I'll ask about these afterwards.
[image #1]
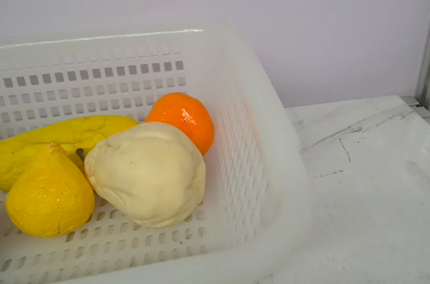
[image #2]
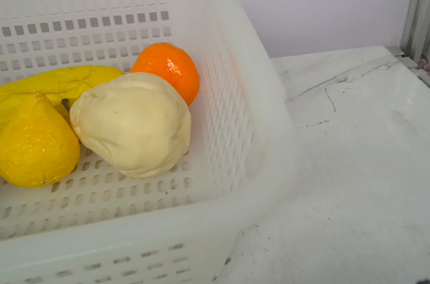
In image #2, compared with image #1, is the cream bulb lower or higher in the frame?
Higher
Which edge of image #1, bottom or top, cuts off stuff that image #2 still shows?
Bottom
